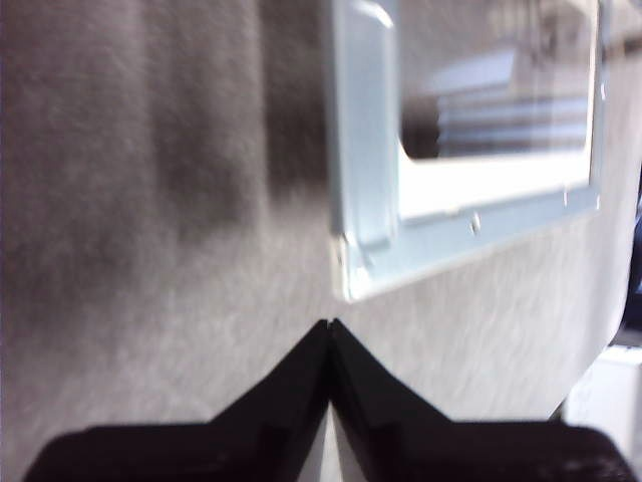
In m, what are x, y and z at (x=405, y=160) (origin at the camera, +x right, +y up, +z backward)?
(0.026, 0.027, -0.153)

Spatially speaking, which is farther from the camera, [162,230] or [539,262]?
[539,262]

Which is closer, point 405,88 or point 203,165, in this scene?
point 203,165

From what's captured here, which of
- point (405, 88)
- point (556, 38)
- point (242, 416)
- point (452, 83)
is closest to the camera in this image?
point (242, 416)

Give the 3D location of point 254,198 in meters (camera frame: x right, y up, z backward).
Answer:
(-0.026, 0.015, -0.159)

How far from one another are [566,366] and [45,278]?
1.689 feet

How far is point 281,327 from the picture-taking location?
0.574ft

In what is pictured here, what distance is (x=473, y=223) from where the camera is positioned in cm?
18.8

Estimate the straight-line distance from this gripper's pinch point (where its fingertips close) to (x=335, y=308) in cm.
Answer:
7.4

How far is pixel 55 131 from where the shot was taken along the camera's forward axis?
113 mm

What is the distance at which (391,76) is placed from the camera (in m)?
0.14

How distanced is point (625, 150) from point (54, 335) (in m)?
0.67

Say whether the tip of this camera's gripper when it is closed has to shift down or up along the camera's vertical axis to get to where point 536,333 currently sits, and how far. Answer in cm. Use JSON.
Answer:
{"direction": "down", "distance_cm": 5.2}

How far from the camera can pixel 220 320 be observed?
0.15 m

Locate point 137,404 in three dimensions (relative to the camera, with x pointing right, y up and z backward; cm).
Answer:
(-5.6, -4.8, -13.5)

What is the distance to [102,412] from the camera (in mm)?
128

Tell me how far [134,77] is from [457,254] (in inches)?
4.94

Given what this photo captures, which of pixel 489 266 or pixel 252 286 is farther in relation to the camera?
pixel 489 266

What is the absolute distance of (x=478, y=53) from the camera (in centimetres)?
27.1

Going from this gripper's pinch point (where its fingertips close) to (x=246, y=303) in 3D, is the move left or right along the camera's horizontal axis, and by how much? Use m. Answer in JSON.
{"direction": "left", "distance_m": 0.030}

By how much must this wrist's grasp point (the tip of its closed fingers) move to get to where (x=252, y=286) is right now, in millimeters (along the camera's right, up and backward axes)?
(-28, 14, -39)

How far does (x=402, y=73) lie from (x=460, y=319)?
6.19 inches

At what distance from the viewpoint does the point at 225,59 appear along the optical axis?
146mm

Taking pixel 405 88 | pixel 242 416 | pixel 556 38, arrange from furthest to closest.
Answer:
pixel 556 38 → pixel 405 88 → pixel 242 416

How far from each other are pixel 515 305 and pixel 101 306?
31.6cm

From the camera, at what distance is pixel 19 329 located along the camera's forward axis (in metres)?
0.11

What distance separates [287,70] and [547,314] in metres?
0.36
